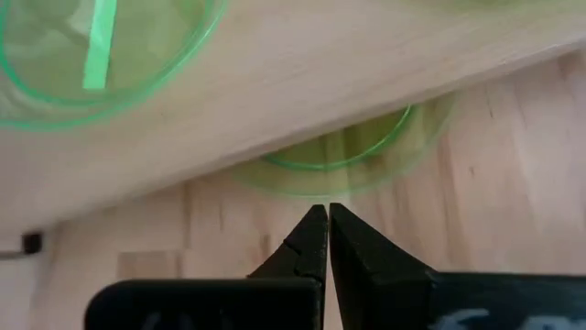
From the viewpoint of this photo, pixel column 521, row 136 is 15.6 cm away.
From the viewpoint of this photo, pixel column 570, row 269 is 13.8 cm away.
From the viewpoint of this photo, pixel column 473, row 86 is 16.7 cm away.
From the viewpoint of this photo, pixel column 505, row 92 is 16.3 cm away.
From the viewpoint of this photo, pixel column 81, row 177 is 13.9 cm away.
